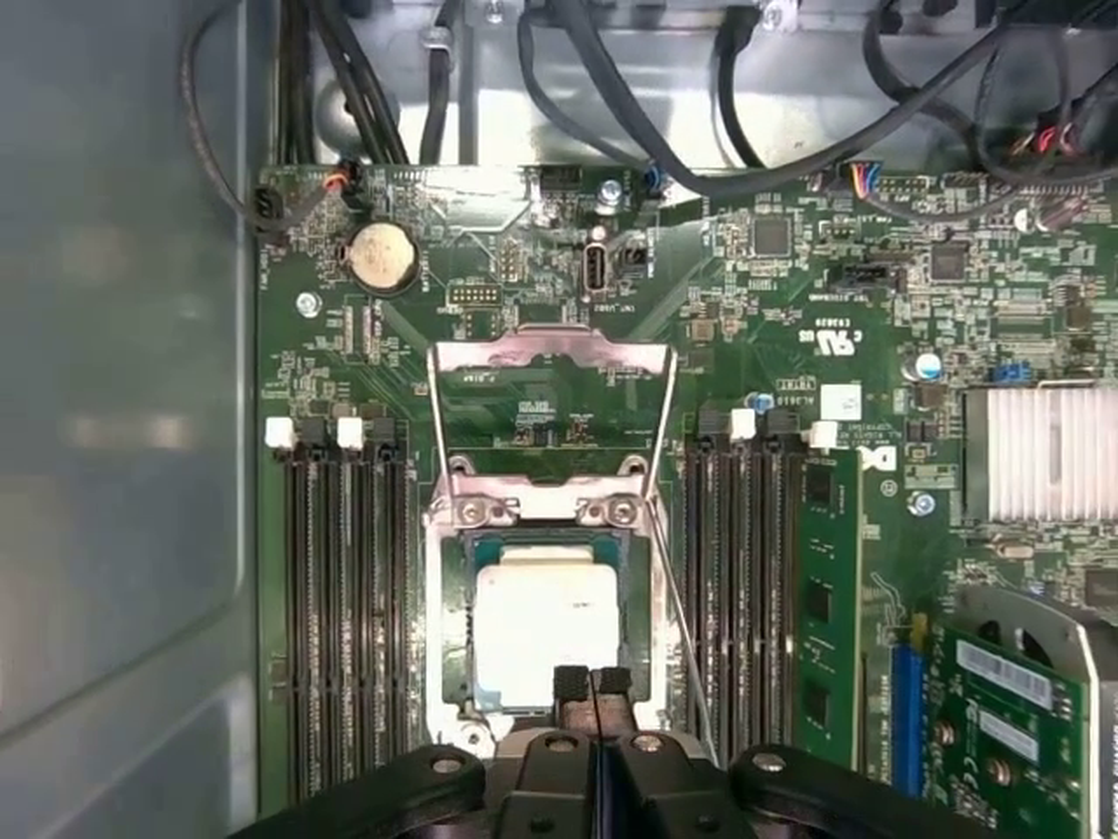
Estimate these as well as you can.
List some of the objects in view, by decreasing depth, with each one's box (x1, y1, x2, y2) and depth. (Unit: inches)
- black cable: [517, 10, 648, 170], 9.2 in
- black cable: [419, 0, 461, 164], 9.1 in
- black cable: [714, 7, 763, 168], 9.0 in
- black cable: [316, 0, 409, 164], 9.0 in
- black cable: [306, 0, 393, 164], 8.9 in
- black memory slot: [683, 439, 718, 732], 8.5 in
- green expansion card: [257, 168, 1118, 813], 8.5 in
- black memory slot: [349, 460, 383, 773], 8.5 in
- black memory slot: [374, 449, 409, 759], 8.4 in
- silver heatsink: [966, 386, 1118, 521], 8.4 in
- blue slot connector: [891, 645, 924, 797], 8.4 in
- black memory slot: [285, 461, 311, 802], 8.4 in
- black cable: [863, 0, 978, 164], 8.2 in
- black cable: [178, 0, 327, 232], 6.9 in
- black cable: [552, 0, 1008, 198], 6.2 in

